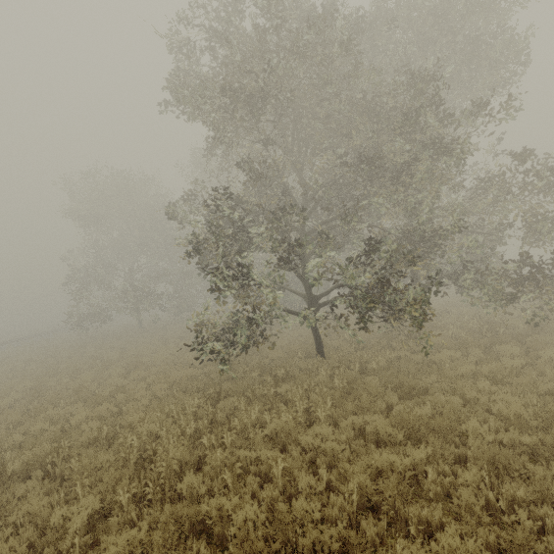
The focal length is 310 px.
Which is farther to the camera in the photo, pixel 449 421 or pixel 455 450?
pixel 449 421

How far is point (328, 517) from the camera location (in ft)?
16.6

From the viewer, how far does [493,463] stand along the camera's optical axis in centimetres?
567

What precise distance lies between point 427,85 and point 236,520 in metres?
12.0

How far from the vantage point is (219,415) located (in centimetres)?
859

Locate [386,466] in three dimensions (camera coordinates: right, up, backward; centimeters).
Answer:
(197, -339, -581)

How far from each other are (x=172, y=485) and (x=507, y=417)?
288 inches

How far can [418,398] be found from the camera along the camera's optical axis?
876 cm

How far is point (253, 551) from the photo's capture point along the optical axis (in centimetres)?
423

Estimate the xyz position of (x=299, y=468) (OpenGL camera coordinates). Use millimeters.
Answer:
(411, -3514, -5943)

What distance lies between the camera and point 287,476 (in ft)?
19.9

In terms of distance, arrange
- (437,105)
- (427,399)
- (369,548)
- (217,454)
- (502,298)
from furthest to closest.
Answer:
(502,298)
(437,105)
(427,399)
(217,454)
(369,548)

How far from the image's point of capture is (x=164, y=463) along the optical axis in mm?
6329

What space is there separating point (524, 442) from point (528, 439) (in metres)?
0.09

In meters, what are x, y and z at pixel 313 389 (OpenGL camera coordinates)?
(1.11, -3.46, -9.84)

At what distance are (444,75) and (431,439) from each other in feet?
31.5

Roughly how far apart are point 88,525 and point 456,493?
6353mm

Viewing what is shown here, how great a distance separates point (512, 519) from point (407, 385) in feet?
15.1

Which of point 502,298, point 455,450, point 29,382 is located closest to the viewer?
point 455,450

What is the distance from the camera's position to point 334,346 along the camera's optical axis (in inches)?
606

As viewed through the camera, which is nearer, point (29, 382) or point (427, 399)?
point (427, 399)

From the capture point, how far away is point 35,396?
13270 millimetres

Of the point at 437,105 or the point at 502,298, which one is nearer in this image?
the point at 437,105
